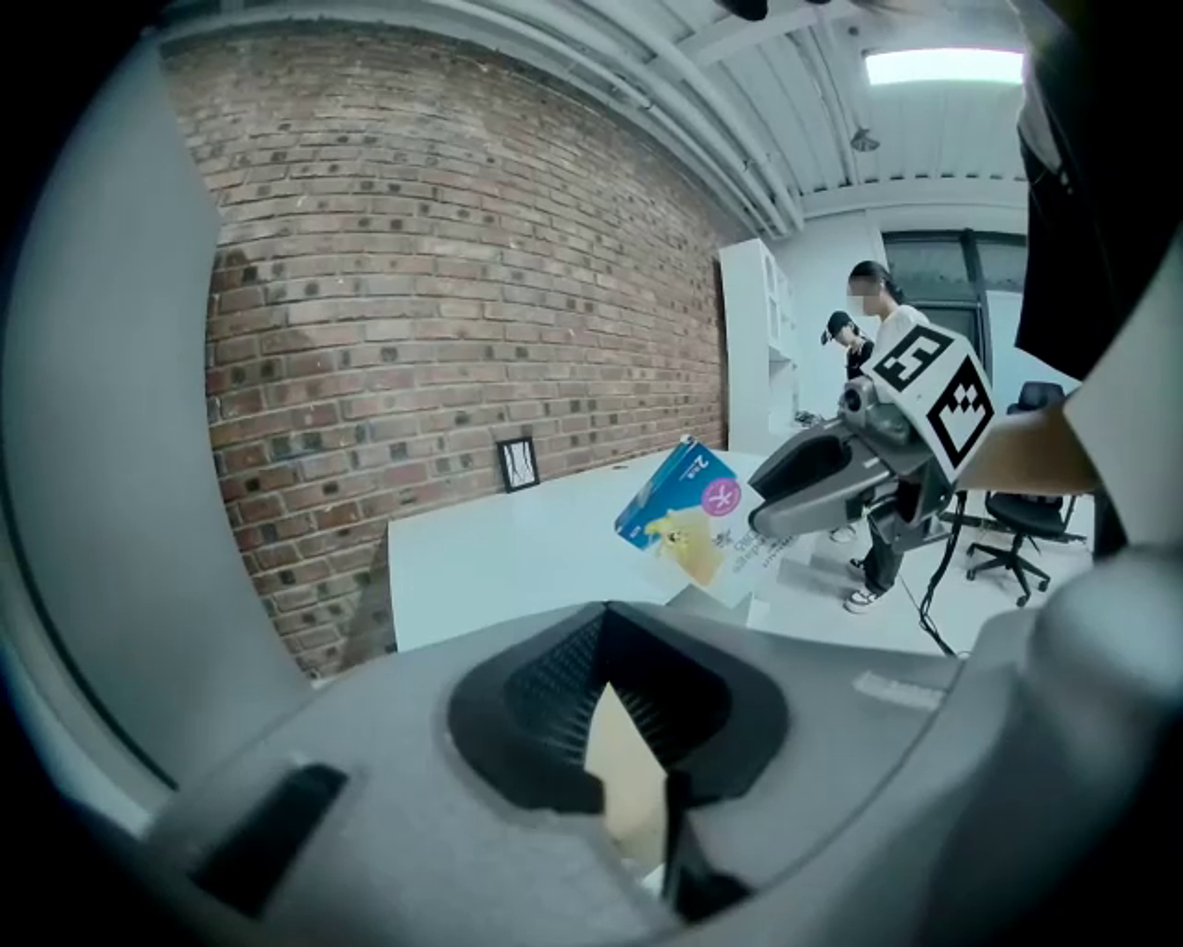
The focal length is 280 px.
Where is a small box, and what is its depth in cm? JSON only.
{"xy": [688, 518], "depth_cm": 19.5}
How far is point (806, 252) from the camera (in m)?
1.807
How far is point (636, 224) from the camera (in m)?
1.016
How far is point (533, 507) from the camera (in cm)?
67.8
